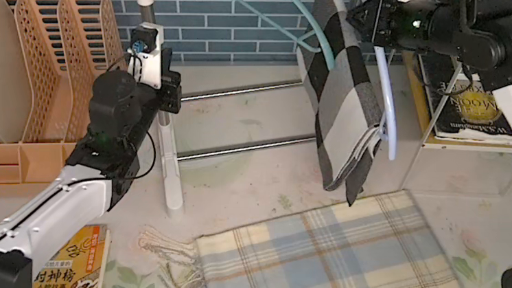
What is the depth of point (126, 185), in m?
0.67
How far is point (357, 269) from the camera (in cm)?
90.2
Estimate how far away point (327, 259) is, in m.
0.91
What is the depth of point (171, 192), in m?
0.97
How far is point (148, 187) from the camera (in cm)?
97.5
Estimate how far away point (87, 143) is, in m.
0.69
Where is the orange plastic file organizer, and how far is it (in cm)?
(53, 56), 113.0 cm
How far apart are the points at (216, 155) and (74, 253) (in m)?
0.33
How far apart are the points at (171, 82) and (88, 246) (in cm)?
37.0
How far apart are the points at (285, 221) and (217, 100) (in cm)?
33.2
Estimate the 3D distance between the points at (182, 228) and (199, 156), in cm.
15.4
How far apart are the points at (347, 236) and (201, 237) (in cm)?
27.1
